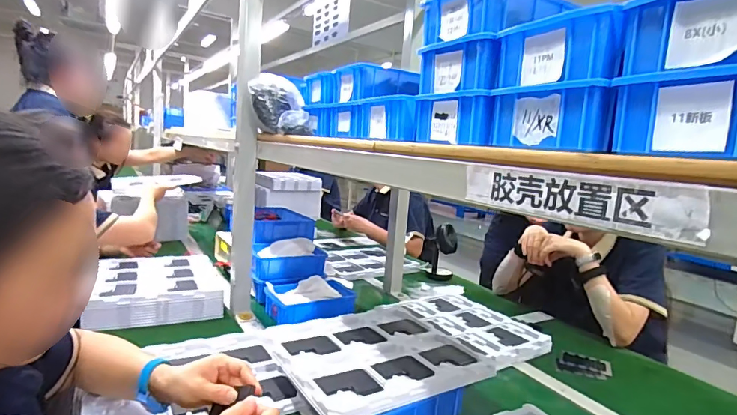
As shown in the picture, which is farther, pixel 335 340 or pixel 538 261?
pixel 538 261

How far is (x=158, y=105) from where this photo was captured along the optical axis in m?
2.243

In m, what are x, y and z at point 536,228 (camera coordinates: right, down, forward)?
(0.456, 0.058, 1.165)

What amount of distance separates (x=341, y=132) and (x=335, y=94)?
73 millimetres

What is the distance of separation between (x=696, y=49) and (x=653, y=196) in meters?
0.118

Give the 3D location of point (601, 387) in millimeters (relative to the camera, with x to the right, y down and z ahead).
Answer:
(460, 356, 850)

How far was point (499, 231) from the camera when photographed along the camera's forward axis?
6.020ft

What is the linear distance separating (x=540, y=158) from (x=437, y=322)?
0.735m

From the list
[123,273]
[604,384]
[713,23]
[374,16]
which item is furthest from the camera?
[374,16]

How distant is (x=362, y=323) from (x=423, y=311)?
26.0cm

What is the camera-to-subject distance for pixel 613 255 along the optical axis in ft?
3.632

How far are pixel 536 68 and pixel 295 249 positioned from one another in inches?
33.65

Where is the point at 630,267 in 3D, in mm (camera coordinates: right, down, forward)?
(660, 152, 1083)

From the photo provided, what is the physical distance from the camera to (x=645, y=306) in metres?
1.067

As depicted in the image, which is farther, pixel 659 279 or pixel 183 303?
pixel 659 279

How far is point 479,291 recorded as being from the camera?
4.238ft

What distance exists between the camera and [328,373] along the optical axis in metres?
0.654

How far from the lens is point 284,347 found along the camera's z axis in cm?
71.7

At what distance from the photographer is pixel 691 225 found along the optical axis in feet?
0.850

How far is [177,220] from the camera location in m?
1.551

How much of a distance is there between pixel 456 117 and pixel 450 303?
732 mm

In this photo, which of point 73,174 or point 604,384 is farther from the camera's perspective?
point 604,384

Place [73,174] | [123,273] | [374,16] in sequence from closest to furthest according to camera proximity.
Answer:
[73,174] < [123,273] < [374,16]
